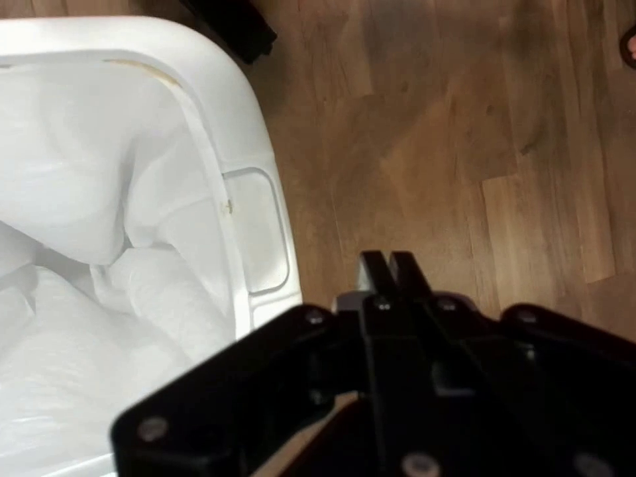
Input: Along the viewing direction, how far away is the wood floor at (440, 146)? Reply in plain English.
Output: I'd say 104.3 cm.
Input: what depth is point (233, 265) at
Reply in plain English.
Output: I'd estimate 33.5 cm.
Input: What depth would a depth sensor at the camera report for the white liner at (56, 159)? Reply in plain English.
Output: The depth is 29.4 cm.
Input: How far into the scene is point (561, 177), counting from the camera? Reply in plain English.
Output: Its depth is about 115.2 cm.
Input: How far is point (628, 265) from me, looking through this camera? Reply in plain English.
Output: I'd estimate 123.5 cm.
